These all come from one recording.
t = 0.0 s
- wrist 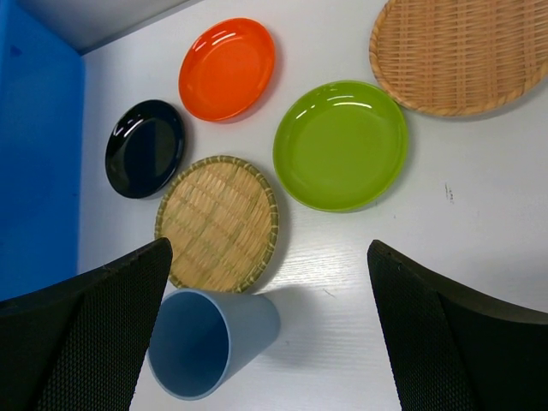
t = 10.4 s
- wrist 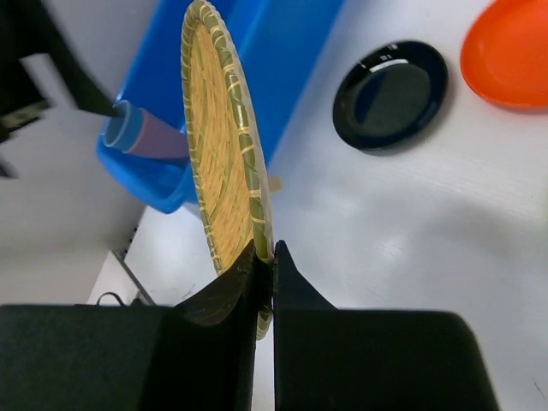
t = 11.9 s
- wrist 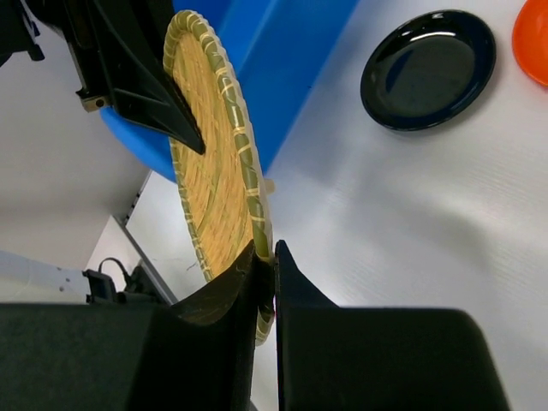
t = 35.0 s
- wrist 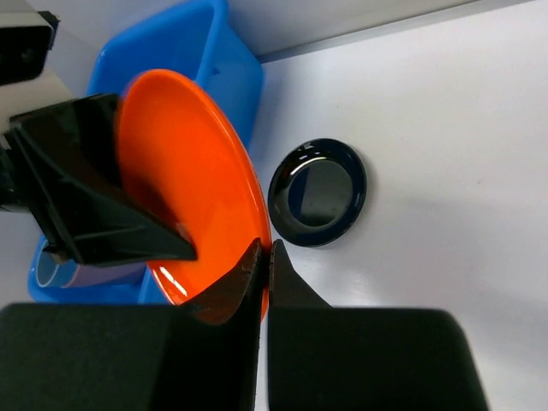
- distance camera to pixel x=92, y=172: 200 mm
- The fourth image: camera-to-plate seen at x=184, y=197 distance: 206 mm
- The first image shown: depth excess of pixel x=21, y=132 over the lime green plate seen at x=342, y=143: 82 mm
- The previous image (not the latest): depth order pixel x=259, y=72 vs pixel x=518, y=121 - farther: Pixel x=259, y=72
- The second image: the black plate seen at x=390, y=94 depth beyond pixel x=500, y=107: 81 mm
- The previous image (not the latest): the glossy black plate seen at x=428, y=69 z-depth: 390 mm
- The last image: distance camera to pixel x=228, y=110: 494 mm
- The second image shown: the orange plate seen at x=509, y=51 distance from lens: 348 mm
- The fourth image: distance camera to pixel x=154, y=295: 403 mm
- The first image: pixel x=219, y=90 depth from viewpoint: 462 mm
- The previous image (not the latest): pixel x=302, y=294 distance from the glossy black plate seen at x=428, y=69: 391 mm
